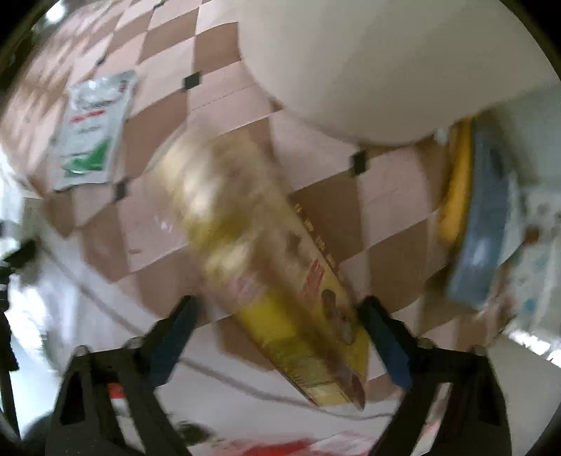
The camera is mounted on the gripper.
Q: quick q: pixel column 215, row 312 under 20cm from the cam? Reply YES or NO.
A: YES
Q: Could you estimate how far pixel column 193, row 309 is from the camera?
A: roughly 11.4cm
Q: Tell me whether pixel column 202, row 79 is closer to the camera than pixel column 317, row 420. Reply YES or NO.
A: YES
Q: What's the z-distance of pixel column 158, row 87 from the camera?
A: roughly 10.6cm
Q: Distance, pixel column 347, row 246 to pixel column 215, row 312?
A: roughly 8.7cm
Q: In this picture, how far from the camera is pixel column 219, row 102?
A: roughly 11.1cm
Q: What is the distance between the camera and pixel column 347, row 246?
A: roughly 11.9cm
